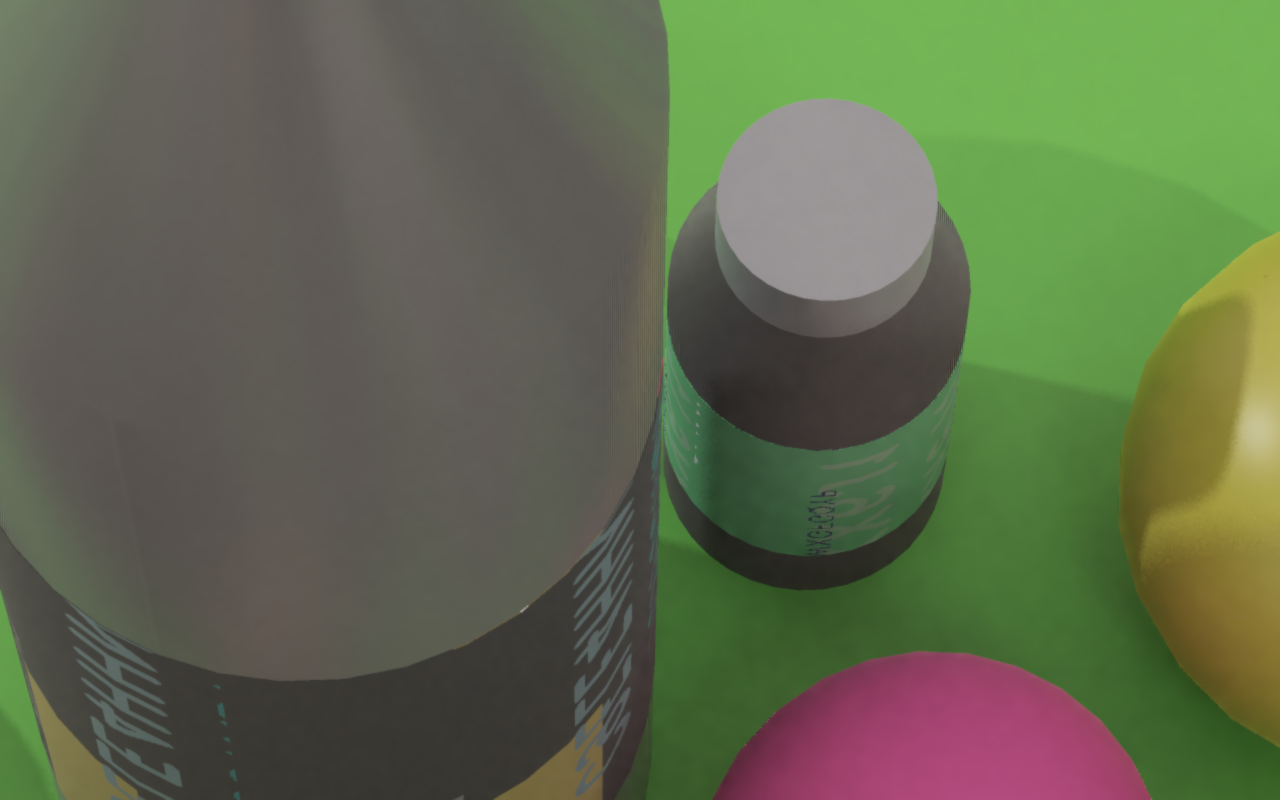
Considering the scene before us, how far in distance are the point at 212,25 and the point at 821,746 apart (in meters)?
0.23

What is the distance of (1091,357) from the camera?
0.89 metres

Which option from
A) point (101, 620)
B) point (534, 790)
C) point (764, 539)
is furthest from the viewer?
point (764, 539)

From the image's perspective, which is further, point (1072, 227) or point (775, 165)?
point (1072, 227)

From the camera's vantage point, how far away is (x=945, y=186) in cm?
90.2

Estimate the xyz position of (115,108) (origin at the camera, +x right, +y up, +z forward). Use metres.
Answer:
(-0.055, 0.030, 0.611)

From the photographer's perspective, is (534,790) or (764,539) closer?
(534,790)

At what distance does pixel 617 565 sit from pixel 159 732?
0.202 ft

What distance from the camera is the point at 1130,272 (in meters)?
0.90

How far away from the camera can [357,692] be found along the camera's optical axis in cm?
71.3

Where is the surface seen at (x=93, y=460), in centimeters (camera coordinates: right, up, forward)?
(-6.1, -0.7, 65.3)

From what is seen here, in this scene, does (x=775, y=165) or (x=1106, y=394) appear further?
(x=1106, y=394)

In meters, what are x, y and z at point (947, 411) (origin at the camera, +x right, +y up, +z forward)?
(0.044, -0.002, 0.842)

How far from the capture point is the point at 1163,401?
82.8cm

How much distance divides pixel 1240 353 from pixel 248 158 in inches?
9.60

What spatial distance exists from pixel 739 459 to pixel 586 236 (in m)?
0.20

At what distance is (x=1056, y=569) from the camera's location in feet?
2.88

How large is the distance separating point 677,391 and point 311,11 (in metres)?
0.24

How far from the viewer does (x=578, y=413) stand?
670mm

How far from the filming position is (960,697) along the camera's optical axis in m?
0.81

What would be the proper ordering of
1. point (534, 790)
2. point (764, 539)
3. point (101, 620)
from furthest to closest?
point (764, 539), point (534, 790), point (101, 620)

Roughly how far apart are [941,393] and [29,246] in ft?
0.75

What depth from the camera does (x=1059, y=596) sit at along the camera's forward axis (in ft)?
2.88
